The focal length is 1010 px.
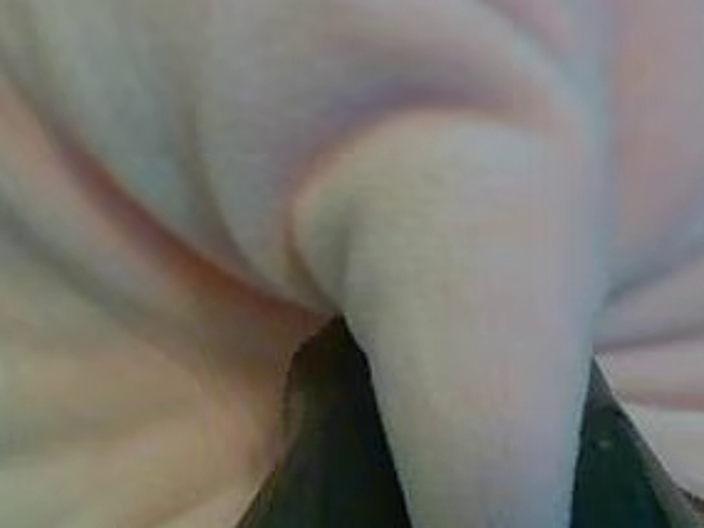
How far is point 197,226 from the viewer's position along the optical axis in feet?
0.313

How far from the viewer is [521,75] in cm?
7.7

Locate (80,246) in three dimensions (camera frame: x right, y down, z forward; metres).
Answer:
(-0.029, -0.002, 0.110)

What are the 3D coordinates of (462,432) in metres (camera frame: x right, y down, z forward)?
(0.007, 0.011, 0.063)

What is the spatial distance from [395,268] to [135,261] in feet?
0.153

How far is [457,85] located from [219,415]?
4.9 centimetres

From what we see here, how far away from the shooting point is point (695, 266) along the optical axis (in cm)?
10.8

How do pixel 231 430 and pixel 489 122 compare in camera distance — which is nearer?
pixel 489 122

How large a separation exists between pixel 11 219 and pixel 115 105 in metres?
0.031

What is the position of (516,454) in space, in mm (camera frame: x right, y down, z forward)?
(10, 12, 63)

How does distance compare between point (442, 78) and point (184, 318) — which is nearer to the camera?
point (442, 78)

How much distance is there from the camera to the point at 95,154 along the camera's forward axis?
0.102 m

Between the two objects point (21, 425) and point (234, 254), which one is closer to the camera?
point (234, 254)

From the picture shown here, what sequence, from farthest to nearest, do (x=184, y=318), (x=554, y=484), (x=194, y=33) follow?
(x=184, y=318) > (x=194, y=33) > (x=554, y=484)

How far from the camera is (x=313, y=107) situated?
0.260 feet

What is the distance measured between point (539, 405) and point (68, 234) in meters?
0.064

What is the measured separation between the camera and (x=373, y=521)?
62mm

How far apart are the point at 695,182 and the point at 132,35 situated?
0.059 m

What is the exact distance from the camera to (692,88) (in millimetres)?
107

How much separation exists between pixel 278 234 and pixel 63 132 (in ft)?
0.106

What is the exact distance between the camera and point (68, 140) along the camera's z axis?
10.3 cm

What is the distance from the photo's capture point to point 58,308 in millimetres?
120

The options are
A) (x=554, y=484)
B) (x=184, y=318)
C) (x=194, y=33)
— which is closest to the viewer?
(x=554, y=484)
